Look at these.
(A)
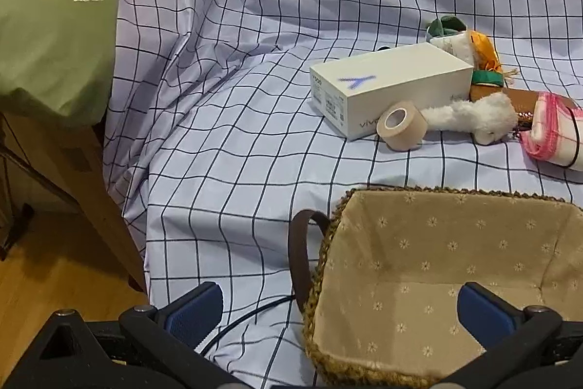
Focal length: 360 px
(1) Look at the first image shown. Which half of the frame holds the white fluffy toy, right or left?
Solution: Right
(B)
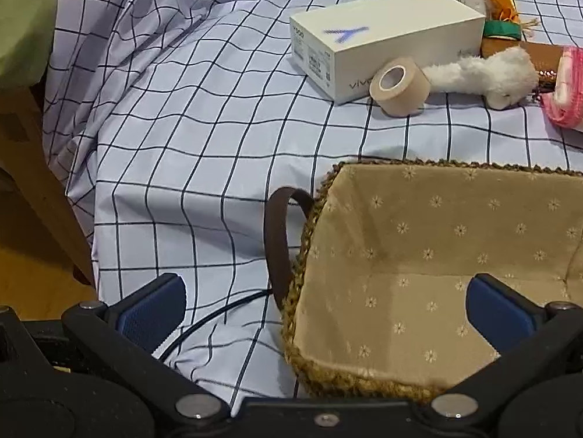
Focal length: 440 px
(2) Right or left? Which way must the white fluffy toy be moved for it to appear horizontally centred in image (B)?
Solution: Left
